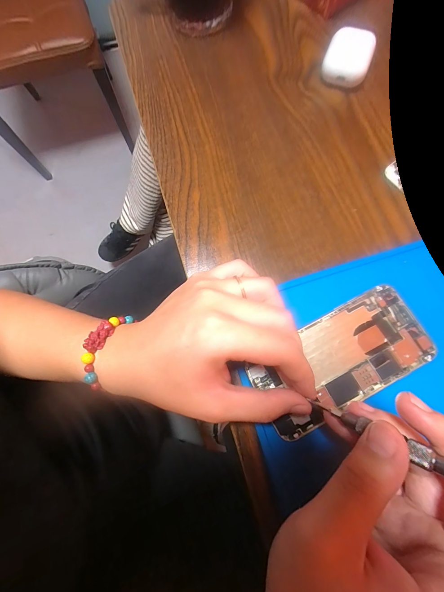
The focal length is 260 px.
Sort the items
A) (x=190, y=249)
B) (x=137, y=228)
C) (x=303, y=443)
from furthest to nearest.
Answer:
(x=137, y=228)
(x=190, y=249)
(x=303, y=443)

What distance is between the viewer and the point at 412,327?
20.7 cm

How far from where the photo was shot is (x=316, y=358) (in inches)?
8.04

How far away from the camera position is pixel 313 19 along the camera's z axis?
29.8 cm

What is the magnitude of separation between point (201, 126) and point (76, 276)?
0.382 meters

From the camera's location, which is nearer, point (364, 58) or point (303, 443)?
point (303, 443)

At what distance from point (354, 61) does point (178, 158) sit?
19.6cm

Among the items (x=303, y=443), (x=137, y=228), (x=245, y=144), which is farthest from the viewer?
(x=137, y=228)

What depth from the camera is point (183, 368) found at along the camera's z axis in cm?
15.8

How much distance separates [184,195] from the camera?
0.813ft

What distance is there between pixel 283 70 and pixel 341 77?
62mm

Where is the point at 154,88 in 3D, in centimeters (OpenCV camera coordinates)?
(-7.1, -22.0, 27.9)

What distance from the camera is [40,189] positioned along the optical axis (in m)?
1.184

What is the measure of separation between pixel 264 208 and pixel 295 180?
0.139 ft

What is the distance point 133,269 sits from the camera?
493 mm

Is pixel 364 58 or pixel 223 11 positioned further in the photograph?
pixel 223 11

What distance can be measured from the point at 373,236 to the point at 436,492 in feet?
0.608

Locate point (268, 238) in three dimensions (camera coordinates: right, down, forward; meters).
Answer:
(0.042, -0.051, 0.234)

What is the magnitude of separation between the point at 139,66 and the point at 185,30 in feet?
0.229

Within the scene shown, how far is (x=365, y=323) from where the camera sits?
211 mm

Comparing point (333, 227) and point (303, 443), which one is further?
point (333, 227)

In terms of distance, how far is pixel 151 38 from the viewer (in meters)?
0.298

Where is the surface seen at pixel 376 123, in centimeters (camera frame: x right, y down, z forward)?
(15.2, -17.0, 26.0)
